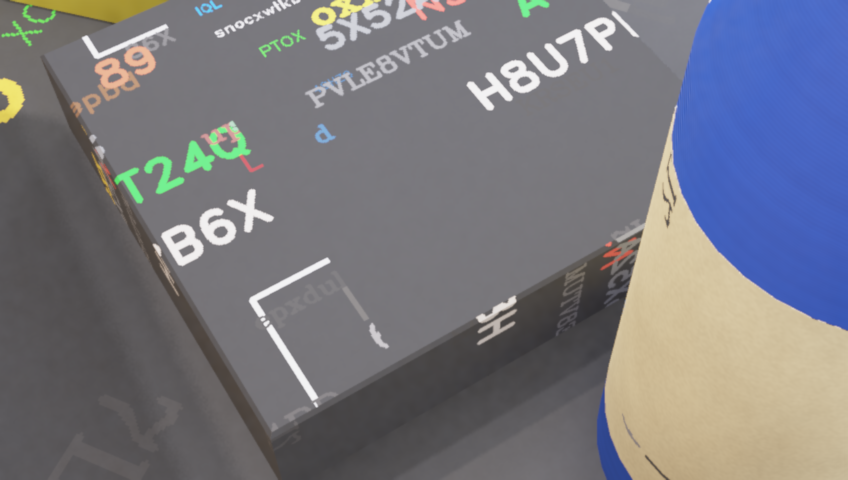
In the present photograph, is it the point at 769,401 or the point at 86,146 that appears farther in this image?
the point at 86,146

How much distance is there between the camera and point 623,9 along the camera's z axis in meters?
0.299

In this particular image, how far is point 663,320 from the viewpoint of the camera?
6.87 inches

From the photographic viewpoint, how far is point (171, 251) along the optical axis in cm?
22.9

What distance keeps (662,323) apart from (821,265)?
4.1 cm

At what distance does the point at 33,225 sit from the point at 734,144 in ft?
0.578

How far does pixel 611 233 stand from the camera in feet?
0.755

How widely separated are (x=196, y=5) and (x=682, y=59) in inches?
4.57

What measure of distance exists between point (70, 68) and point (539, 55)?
10.0 centimetres

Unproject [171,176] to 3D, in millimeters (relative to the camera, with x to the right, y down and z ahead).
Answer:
(-51, -13, 239)

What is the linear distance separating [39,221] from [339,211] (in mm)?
76

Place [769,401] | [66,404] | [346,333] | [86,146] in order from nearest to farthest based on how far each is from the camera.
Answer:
[769,401], [346,333], [66,404], [86,146]

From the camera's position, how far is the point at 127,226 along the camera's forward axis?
0.867ft

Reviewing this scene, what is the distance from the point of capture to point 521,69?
0.831 feet

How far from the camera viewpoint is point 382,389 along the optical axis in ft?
0.718

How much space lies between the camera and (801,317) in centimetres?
14.6

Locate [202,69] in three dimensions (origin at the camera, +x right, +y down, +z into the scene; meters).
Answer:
(-0.047, -0.036, 0.254)

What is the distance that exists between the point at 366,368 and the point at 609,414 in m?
0.045

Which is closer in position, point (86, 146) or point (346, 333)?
point (346, 333)

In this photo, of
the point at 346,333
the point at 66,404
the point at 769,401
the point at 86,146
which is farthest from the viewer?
the point at 86,146

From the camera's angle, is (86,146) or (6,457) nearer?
(6,457)

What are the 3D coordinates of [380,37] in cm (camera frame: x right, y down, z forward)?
(-0.9, -4.4, 25.9)

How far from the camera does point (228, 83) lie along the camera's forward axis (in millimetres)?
252
